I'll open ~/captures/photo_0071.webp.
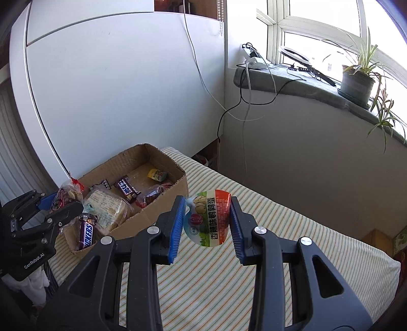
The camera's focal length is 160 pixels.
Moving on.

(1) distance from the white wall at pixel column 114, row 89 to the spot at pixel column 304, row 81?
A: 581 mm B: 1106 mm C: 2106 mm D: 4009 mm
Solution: A
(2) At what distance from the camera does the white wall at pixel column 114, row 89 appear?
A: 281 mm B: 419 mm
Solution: A
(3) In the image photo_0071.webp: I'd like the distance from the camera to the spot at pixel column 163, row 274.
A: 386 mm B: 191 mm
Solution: B
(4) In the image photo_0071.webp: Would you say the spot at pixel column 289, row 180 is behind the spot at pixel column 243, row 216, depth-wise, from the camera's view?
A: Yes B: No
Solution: A
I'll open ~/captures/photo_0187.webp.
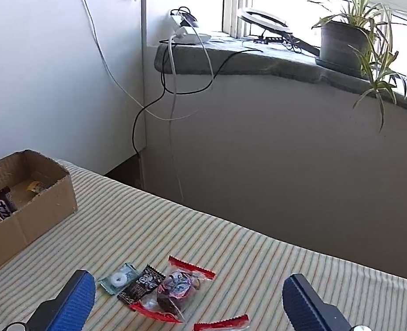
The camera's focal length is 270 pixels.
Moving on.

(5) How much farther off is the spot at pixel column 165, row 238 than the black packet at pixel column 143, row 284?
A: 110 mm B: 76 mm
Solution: B
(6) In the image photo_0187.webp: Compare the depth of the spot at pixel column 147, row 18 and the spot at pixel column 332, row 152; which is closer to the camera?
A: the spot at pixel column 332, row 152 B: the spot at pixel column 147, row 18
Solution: A
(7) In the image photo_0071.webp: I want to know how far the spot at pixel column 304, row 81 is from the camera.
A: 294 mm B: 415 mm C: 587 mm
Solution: B
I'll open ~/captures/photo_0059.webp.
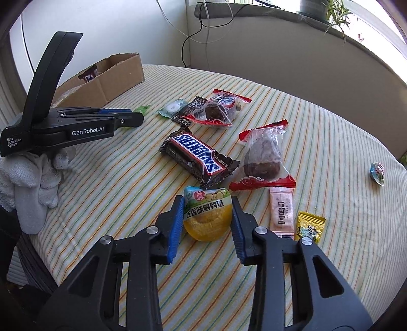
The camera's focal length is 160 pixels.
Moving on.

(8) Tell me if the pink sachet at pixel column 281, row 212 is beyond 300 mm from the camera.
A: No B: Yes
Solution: A
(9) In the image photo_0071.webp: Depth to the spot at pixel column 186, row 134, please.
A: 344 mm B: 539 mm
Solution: B
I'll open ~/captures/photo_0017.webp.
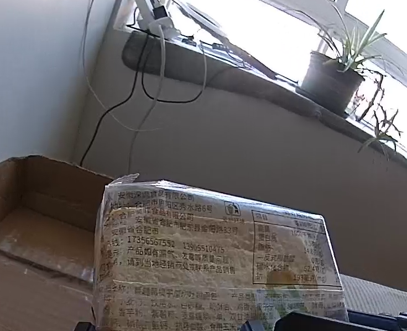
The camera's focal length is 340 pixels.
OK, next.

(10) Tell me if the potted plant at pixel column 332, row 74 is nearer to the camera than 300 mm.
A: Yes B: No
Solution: B
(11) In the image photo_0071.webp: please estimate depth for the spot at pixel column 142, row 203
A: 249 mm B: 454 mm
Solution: A
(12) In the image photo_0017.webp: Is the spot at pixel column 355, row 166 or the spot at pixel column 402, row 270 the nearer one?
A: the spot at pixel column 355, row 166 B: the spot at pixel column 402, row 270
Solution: A
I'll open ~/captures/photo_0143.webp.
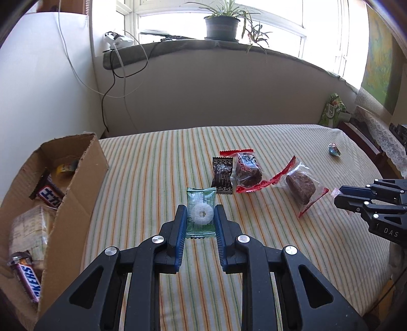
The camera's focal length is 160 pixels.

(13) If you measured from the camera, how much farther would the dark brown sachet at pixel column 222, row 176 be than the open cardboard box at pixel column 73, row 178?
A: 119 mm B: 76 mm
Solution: B
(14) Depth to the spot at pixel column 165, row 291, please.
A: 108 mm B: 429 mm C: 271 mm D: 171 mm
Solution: A
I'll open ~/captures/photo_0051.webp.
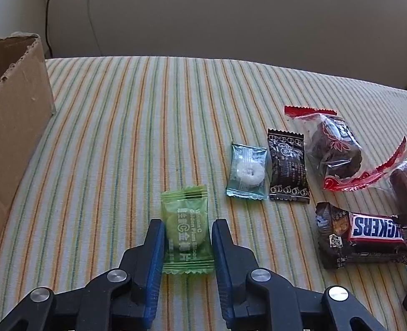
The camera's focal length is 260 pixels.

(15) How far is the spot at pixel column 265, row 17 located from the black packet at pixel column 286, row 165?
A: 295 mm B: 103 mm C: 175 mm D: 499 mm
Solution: D
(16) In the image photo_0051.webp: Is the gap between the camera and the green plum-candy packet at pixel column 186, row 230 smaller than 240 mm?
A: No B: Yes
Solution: B
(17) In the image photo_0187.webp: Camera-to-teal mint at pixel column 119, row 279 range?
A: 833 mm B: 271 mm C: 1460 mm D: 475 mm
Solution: B
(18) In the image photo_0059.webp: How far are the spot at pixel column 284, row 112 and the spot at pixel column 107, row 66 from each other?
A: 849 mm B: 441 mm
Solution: B
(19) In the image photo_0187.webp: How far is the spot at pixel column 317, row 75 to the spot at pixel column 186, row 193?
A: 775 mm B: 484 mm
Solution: B
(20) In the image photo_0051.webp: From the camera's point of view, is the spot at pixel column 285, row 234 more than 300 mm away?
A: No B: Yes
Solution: A
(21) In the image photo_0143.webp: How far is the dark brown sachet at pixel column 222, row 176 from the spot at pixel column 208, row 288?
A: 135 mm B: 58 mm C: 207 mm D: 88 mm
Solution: A
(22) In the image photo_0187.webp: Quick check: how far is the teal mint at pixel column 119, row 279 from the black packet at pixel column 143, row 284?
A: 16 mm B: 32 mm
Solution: B
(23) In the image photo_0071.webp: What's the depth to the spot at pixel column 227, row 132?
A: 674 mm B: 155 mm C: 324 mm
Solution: A
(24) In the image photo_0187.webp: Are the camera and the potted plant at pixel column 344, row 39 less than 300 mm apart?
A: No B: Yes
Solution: A
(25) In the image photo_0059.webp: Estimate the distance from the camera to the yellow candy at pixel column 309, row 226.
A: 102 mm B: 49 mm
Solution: A
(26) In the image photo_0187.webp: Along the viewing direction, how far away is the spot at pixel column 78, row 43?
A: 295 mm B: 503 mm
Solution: B
